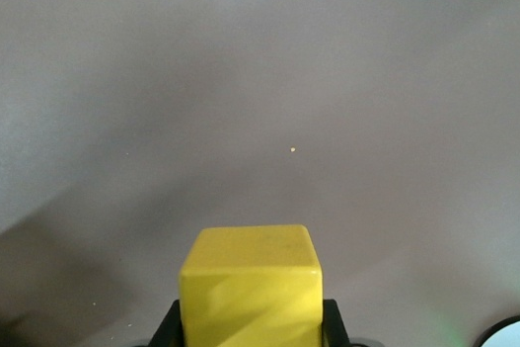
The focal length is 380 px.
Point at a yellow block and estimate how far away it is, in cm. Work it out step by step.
Pixel: (251, 280)
Opposite edges: (181, 313), (322, 307)
Span in the image = √((322 - 181)² + (313 - 307)²) = 141 px
Real span ≈ 4.9 cm
Depth = focal length · real span / span in the image = 380 · 4.9 / 141 = 13.2 cm
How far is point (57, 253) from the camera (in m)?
0.427
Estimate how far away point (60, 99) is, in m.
0.359
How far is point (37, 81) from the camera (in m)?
0.350
